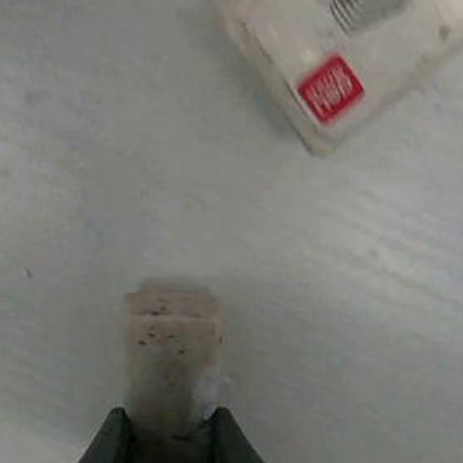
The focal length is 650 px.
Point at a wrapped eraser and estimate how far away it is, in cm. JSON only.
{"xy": [415, 22], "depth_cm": 9.9}
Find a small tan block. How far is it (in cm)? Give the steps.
Location: (171, 349)
Endpoints: (124, 405), (215, 405)
Size in pixels = 215 - 124 = 91 px
True size ≈ 1.9 cm
Depth = focal length * true size / size in pixels = 650 * 1.9 / 91 = 13.6 cm
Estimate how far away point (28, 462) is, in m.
0.165
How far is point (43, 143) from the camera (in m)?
0.126
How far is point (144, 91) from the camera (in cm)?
12.1
